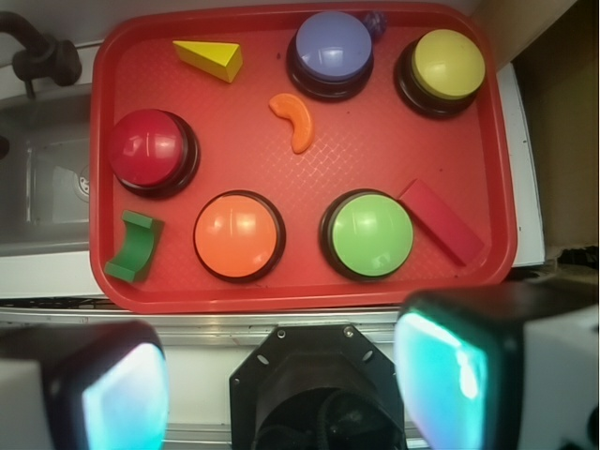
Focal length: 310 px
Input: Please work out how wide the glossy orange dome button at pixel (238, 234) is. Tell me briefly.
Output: 3.2 inches wide.
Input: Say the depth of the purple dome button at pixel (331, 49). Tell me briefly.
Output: About 11.0 inches from the camera.
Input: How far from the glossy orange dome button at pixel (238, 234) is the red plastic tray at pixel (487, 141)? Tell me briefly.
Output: Approximately 10.5 inches.
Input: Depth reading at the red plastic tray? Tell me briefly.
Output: Maybe 12.0 inches.
